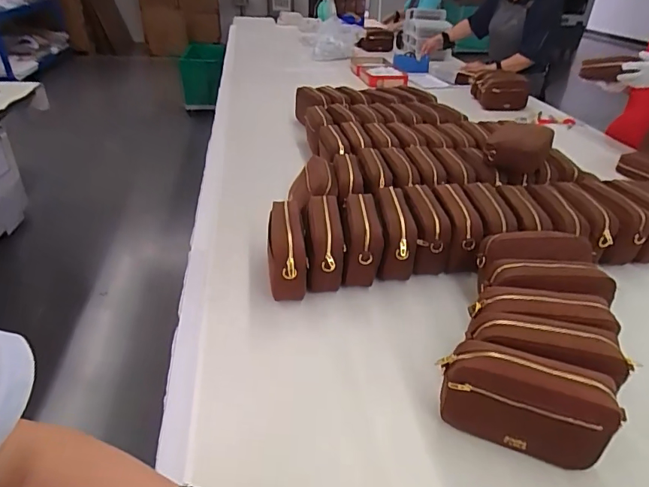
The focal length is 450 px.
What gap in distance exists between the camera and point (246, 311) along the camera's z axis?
80.7 cm

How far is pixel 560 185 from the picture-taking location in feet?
3.171

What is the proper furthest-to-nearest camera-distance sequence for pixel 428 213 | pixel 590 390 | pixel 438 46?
pixel 438 46, pixel 428 213, pixel 590 390

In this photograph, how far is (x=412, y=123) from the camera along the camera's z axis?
1.295 meters

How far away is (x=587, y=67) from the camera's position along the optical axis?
143.3cm

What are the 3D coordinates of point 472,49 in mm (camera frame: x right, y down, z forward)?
(774, -1013, 2327)

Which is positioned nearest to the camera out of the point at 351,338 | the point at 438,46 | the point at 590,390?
the point at 590,390

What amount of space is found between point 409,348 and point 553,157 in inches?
26.44

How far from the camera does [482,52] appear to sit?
2.266 metres

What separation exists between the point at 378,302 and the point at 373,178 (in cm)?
30.2

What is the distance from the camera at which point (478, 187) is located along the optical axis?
0.940 m

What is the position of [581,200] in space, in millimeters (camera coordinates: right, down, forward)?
(525, -88, 910)

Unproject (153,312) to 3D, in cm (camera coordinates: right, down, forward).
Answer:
(-85.1, 34.2, 222.2)

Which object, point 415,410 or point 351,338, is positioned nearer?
point 415,410

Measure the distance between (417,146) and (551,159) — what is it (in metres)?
0.317

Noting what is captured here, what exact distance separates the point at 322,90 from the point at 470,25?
145.7cm

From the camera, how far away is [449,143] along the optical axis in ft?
3.719

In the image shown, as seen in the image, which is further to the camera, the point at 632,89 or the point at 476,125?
the point at 632,89

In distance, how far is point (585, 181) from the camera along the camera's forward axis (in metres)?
1.007

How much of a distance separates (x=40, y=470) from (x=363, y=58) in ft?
8.077

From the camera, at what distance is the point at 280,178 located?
1.682 meters

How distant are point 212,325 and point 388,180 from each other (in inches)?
19.34

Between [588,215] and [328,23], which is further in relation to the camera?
[328,23]
